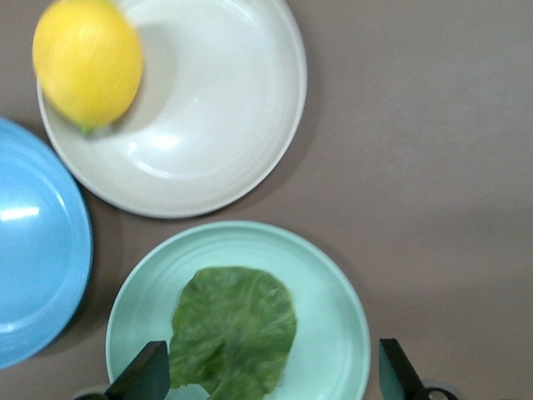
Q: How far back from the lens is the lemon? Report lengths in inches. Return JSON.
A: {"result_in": 8.9}
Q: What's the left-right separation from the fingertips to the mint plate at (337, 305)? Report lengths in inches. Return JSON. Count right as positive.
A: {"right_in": 1.6}
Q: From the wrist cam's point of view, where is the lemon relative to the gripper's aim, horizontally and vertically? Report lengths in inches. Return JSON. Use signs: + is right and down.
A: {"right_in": -4.8, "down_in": -5.9}
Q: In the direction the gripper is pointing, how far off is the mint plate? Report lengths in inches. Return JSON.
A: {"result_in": 4.1}
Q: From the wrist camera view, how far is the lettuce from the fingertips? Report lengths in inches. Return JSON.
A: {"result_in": 4.5}
